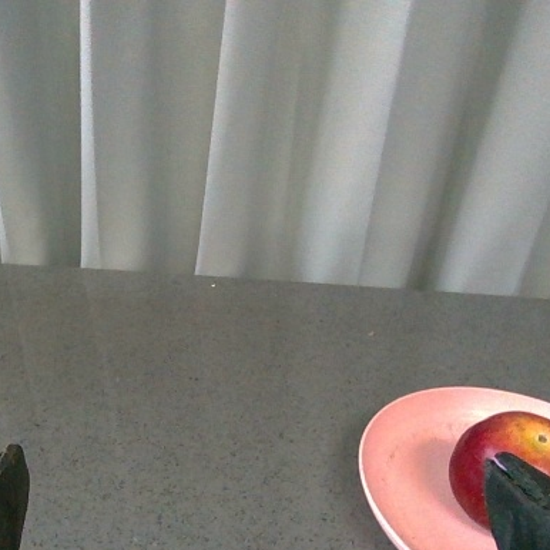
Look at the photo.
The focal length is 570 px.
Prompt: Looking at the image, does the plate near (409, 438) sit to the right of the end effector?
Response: yep

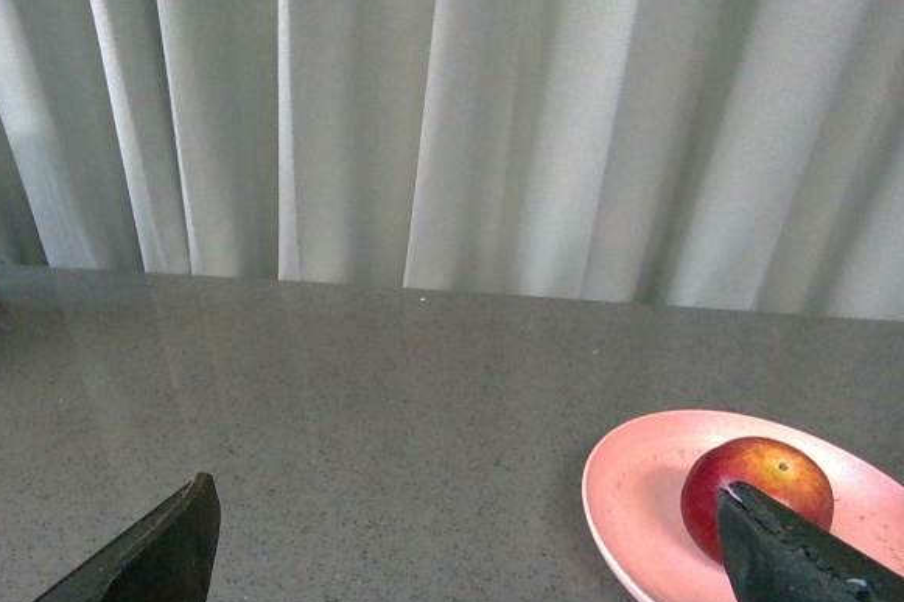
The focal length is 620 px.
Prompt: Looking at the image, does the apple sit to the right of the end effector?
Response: yep

